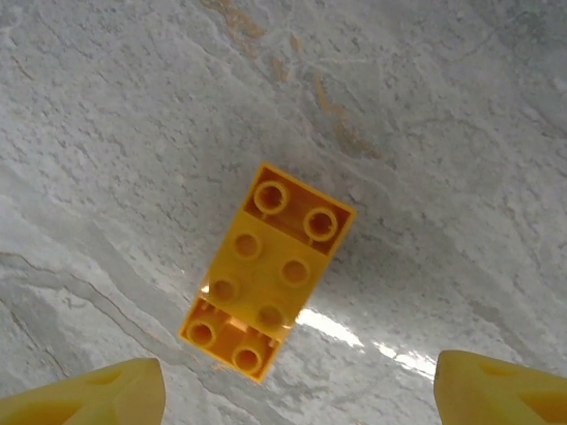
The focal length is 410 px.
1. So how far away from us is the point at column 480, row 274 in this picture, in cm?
13.1
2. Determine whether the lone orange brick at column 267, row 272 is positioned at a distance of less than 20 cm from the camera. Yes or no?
Yes.
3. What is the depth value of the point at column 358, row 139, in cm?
13.1
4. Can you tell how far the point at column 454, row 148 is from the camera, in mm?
127
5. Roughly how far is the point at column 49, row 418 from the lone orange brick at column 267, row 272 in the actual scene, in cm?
6.4
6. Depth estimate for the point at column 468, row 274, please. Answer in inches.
5.2
